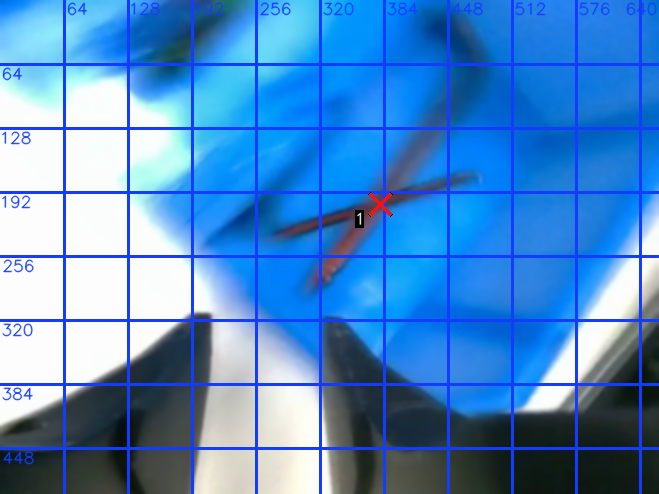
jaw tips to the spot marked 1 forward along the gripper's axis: 16.1 cm
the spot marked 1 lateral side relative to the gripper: right
